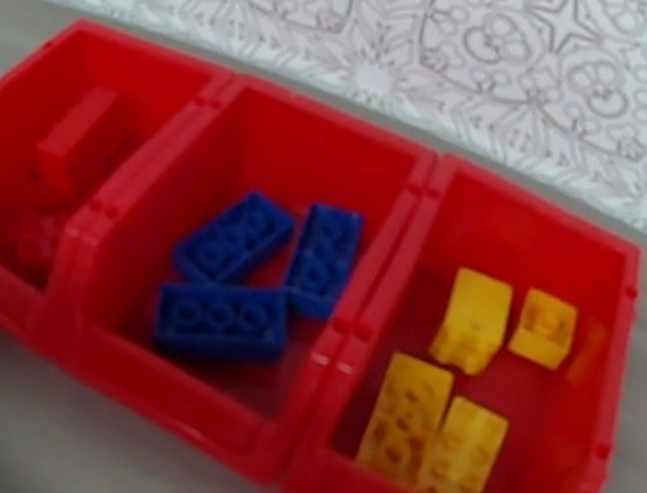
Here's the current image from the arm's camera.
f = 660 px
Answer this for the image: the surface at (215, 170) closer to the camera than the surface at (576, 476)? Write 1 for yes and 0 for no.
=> 0
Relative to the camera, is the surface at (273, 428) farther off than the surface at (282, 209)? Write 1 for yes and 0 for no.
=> 0
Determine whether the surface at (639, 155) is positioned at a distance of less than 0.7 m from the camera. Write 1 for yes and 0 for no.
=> 1
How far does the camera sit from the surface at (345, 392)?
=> 0.247 m
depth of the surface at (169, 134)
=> 0.317 m
